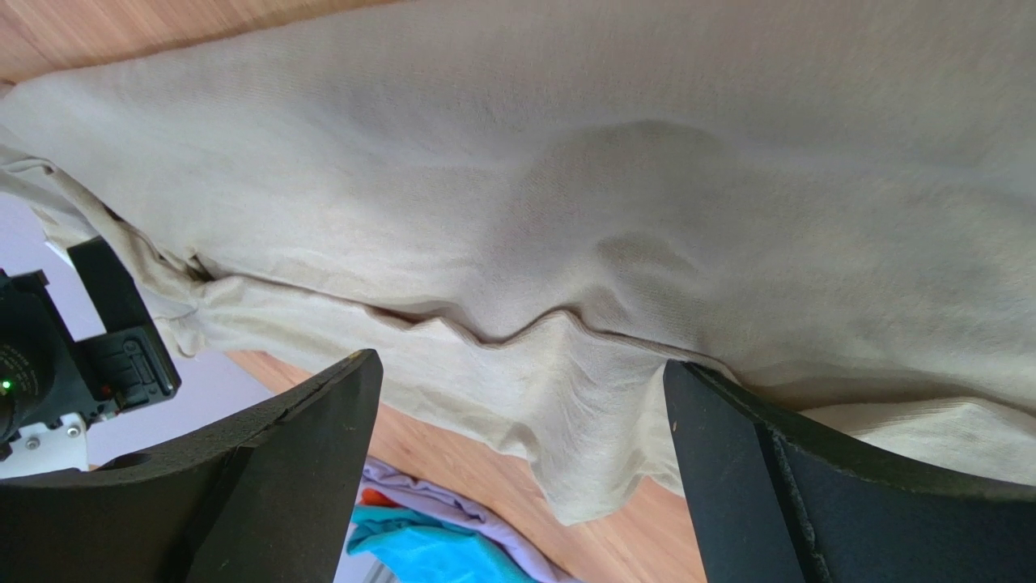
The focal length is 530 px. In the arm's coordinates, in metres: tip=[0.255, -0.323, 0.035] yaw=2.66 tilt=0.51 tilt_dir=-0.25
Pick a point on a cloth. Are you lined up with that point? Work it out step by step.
Cloth: at (537, 193)
Going straight down, the gripper lands at: (548, 322)
Error right in the picture ~ -0.007 m
Error up in the picture ~ 0.046 m
Picture right, in the arm's axes = (cos(yaw), sin(yaw)) = (cos(2.66), sin(2.66)) = (-0.886, 0.463)
Picture up, in the arm's axes = (-sin(yaw), cos(yaw)) = (-0.463, -0.886)
Move = error right * picture right + error up * picture up = -0.007 * (-0.886, 0.463) + 0.046 * (-0.463, -0.886) = (-0.015, -0.044) m
Goal = tip + move = (0.255, -0.323) + (-0.015, -0.044) = (0.240, -0.367) m
Distance to move = sqrt((-0.015)**2 + (-0.044)**2) = 0.046 m
Lined up (within 0.02 m)? 0.046 >= 0.02, so no
